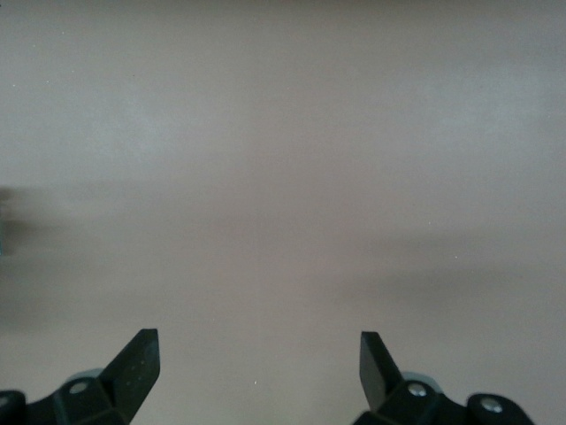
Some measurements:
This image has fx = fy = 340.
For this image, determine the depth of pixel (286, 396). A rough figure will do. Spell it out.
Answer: Six hundred twenty-eight millimetres.
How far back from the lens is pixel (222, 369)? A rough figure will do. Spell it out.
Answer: Six hundred twenty millimetres.
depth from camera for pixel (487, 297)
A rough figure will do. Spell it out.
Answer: Six hundred five millimetres.
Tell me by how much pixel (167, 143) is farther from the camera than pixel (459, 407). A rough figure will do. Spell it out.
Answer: Four hundred sixty-three millimetres.
